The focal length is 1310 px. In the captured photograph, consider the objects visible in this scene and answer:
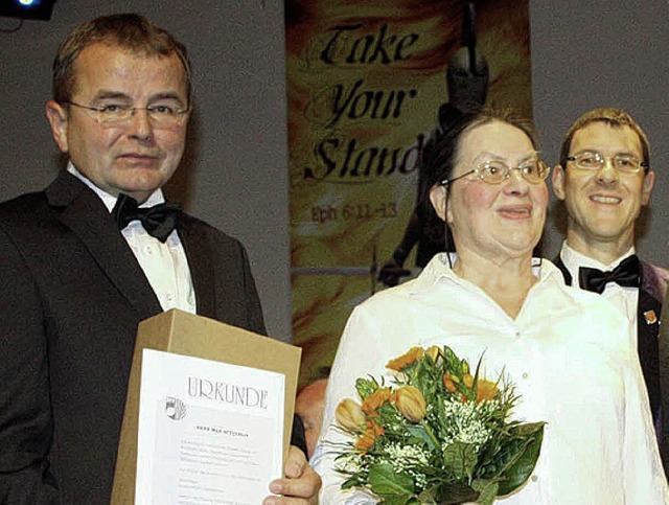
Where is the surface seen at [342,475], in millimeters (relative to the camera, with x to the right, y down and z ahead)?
(18, 513, 3020)

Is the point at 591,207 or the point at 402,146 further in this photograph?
the point at 402,146

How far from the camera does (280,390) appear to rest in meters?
2.61

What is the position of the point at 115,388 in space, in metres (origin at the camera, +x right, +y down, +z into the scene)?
(-0.45, 0.28, 2.69)

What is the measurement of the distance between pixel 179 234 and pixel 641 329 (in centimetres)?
162

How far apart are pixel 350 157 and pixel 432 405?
4.06 meters

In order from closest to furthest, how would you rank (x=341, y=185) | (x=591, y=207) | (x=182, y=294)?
(x=182, y=294) < (x=591, y=207) < (x=341, y=185)

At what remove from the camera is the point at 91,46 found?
2926mm

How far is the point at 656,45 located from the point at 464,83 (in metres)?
1.00

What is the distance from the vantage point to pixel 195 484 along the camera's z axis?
2.46 meters

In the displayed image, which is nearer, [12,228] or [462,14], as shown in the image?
[12,228]

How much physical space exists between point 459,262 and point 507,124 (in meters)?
0.39

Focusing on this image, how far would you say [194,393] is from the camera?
249 centimetres

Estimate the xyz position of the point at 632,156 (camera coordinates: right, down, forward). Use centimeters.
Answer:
(96, -31, 422)

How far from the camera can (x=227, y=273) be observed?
3021mm

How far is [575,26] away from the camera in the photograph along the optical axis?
6.66 meters

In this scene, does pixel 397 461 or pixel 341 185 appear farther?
pixel 341 185

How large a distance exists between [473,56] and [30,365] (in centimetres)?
437

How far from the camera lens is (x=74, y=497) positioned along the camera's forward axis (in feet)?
8.62

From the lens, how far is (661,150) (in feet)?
21.6

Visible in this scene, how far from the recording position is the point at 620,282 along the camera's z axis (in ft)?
13.5

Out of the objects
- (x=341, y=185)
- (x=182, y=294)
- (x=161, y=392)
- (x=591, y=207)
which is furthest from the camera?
(x=341, y=185)

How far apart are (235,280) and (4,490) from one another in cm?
77
